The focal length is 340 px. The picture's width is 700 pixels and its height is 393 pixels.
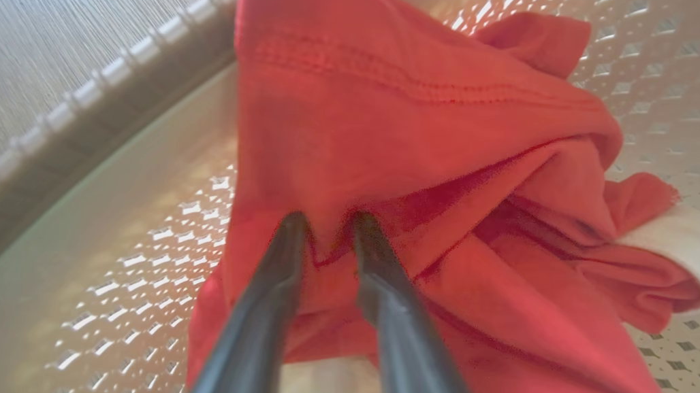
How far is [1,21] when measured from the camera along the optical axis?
0.743 feet

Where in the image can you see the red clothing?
(423, 117)

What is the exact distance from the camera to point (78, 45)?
22.8 centimetres

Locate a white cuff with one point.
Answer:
[683,238]

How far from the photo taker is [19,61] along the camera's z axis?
0.735 feet

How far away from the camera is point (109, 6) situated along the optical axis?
0.232 metres

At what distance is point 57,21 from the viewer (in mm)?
229

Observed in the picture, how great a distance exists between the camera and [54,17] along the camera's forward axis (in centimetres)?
22.9

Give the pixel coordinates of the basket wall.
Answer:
(110, 218)
